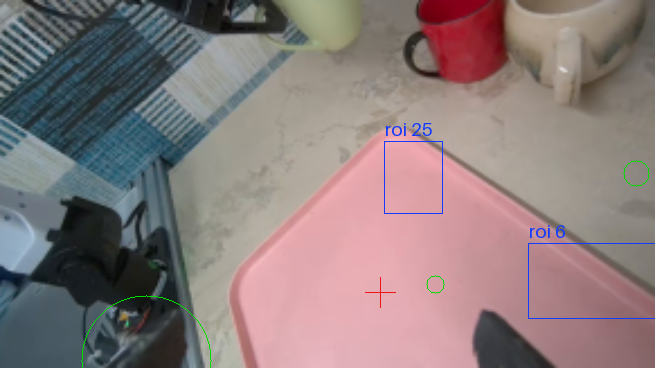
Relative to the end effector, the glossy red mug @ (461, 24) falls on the right.
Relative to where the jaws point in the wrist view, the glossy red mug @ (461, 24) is five centimetres up.
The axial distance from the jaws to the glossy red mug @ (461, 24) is twenty-seven centimetres.
